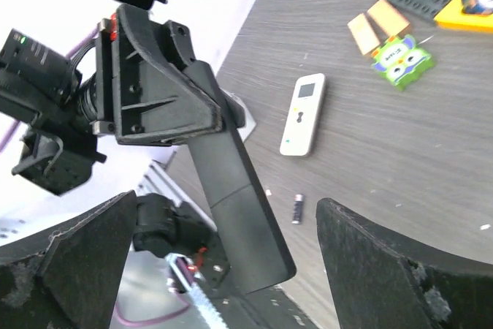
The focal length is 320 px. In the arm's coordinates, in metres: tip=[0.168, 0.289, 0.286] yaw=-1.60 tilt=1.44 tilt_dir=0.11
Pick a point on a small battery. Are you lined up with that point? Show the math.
Small battery: at (296, 217)
Spot straight below the gripper: (267, 218)
Error right in the picture ≈ -0.141 m (as if seen from straight overhead; perspective puts the point's pixel right of the landing spot)
Error up in the picture ≈ 0.095 m
Picture right, in the arm's axes = (cos(yaw), sin(yaw)) = (cos(-1.60), sin(-1.60)) = (-0.029, -1.000)
Picture up, in the arm's axes = (-sin(yaw), cos(yaw)) = (1.000, -0.029)
Move = error right * picture right + error up * picture up = -0.141 * (-0.029, -1.000) + 0.095 * (1.000, -0.029) = (0.099, 0.138) m
Target = tip + move = (0.168, 0.289) + (0.099, 0.138) = (0.267, 0.427) m
Length of the move = sqrt(0.099^2 + 0.138^2) = 0.170 m
Lined up (within 0.02 m)? 0.170 >= 0.02, so no
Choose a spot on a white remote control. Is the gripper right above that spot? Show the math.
White remote control: at (307, 97)
Spot straight below the gripper: (267, 218)
Error right in the picture ≈ -0.085 m (as if seen from straight overhead; perspective puts the point's pixel right of the landing spot)
Error up in the picture ≈ 0.265 m
Picture right, in the arm's axes = (cos(yaw), sin(yaw)) = (cos(-1.60), sin(-1.60)) = (-0.029, -1.000)
Picture up, in the arm's axes = (-sin(yaw), cos(yaw)) = (1.000, -0.029)
Move = error right * picture right + error up * picture up = -0.085 * (-0.029, -1.000) + 0.265 * (1.000, -0.029) = (0.267, 0.077) m
Target = tip + move = (0.168, 0.289) + (0.267, 0.077) = (0.435, 0.366) m
Length of the move = sqrt(0.267^2 + 0.077^2) = 0.278 m
Lined up (within 0.02 m)? 0.278 >= 0.02, so no
